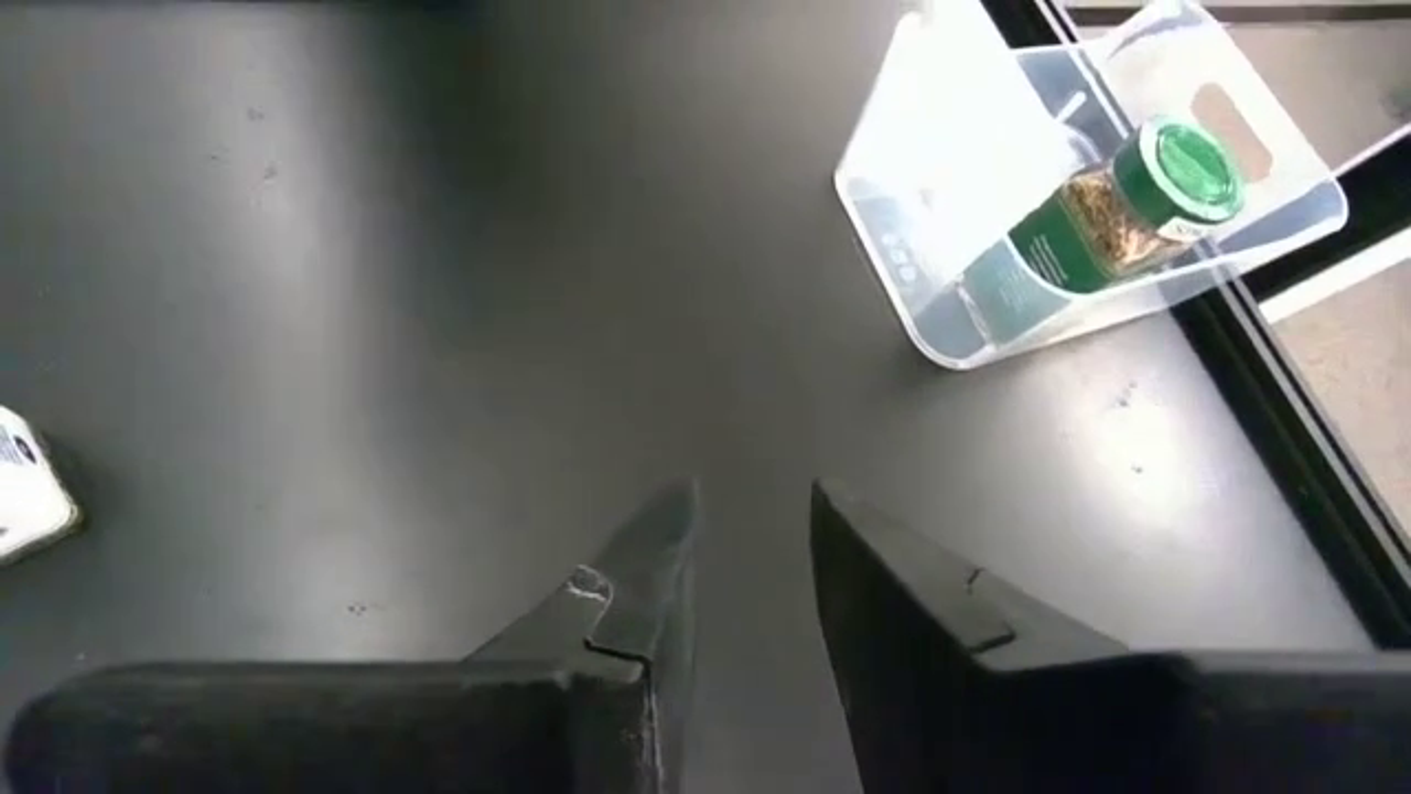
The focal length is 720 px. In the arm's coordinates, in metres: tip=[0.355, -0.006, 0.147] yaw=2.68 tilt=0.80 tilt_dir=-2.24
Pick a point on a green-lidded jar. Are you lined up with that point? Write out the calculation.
Green-lidded jar: pixel (1114, 204)
Spot straight below the gripper: (636, 629)
Gap right in the image: about 0.160 m
Gap up in the image: about 0.143 m
Image right, in the arm's axes = (cos(yaw), sin(yaw)) = (cos(2.68), sin(2.68)) = (-0.895, 0.445)
Image up, in the arm's axes = (-sin(yaw), cos(yaw)) = (-0.445, -0.895)
Move = gap right * image right + gap up * image up = 0.160 * (-0.895, 0.445) + 0.143 * (-0.445, -0.895) = (-0.207, -0.057) m
New position = tip + move = (0.355, -0.006) + (-0.207, -0.057) = (0.148, -0.063) m
Length of the move = sqrt((-0.207)^2 + (-0.057)^2) = 0.215 m
Lined up (within 0.02 m)? 0.215 >= 0.02, so no
